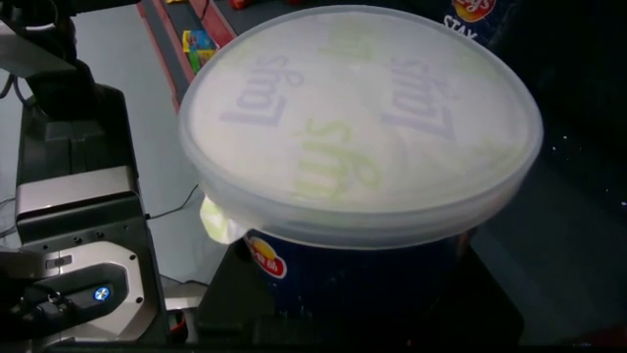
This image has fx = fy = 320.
What's the camera's distance to the point at <587, 181>? -> 40.7 cm
